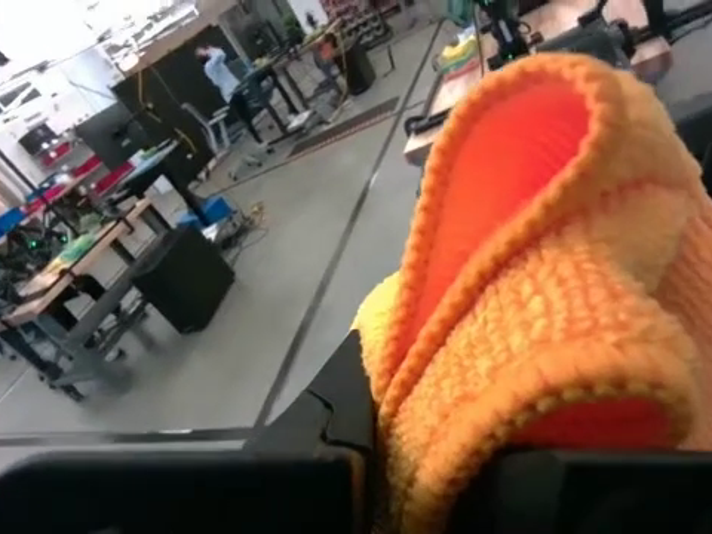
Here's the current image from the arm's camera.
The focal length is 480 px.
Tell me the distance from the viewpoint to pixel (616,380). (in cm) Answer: Around 6.0 cm
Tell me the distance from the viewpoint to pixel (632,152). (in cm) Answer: Around 7.4 cm
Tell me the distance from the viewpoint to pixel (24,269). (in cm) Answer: Around 320.7 cm
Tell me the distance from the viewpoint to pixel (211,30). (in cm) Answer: Around 493.4 cm
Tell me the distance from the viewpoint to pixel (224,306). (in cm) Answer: Around 334.2 cm
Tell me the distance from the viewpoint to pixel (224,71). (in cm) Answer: Around 493.7 cm
